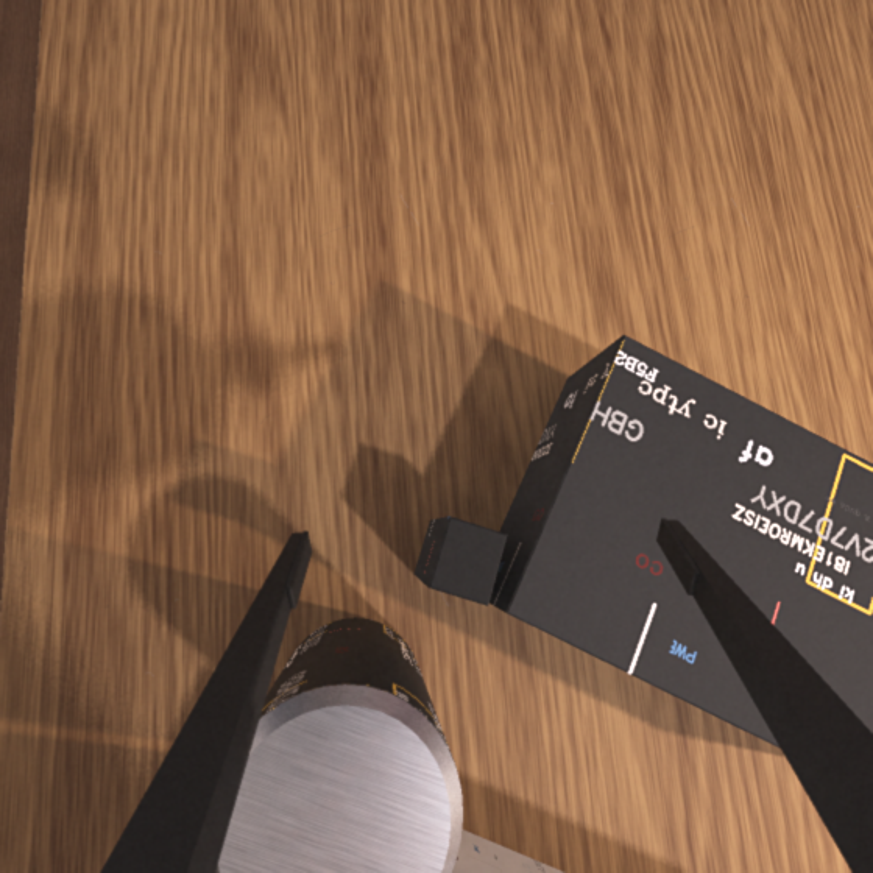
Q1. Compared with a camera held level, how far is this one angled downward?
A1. 77°

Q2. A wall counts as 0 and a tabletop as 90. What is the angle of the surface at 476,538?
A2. 90°

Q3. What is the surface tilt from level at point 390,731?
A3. 0°

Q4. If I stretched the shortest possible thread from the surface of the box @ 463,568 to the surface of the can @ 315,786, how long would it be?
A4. 0.027m

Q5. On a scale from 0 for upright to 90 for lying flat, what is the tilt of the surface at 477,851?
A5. 0°

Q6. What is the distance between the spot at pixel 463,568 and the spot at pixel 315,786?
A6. 0.088m

